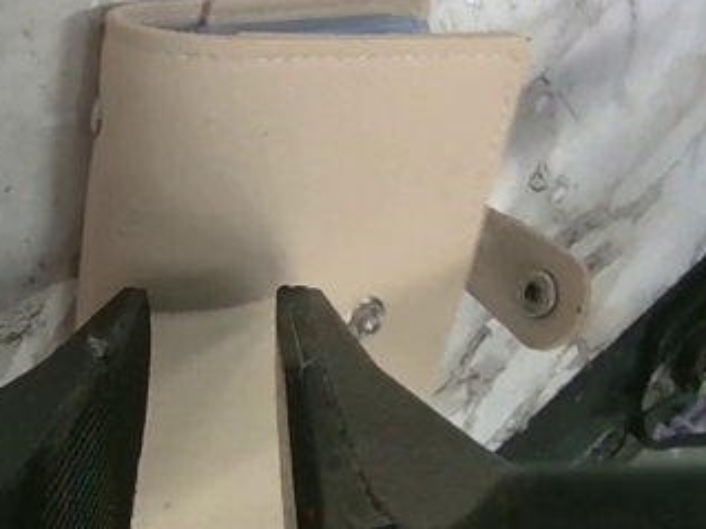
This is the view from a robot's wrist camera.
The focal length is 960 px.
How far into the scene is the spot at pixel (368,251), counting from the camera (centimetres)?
15.3 centimetres, roughly.
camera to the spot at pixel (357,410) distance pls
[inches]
It's about 3.7 inches away.
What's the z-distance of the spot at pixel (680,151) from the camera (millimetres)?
That's 368 millimetres.
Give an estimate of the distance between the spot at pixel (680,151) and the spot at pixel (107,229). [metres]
0.279 metres
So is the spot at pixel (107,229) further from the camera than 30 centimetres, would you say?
No.
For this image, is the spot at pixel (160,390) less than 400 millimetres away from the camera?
Yes.
